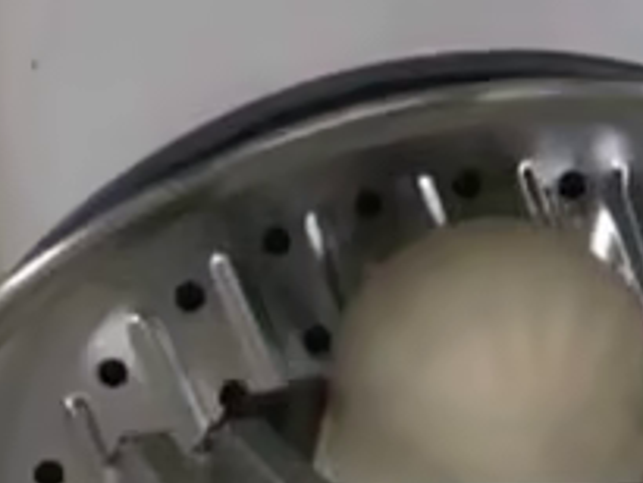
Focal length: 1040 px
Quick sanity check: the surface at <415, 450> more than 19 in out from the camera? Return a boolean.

false

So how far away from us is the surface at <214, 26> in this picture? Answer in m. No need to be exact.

0.37 m or so.

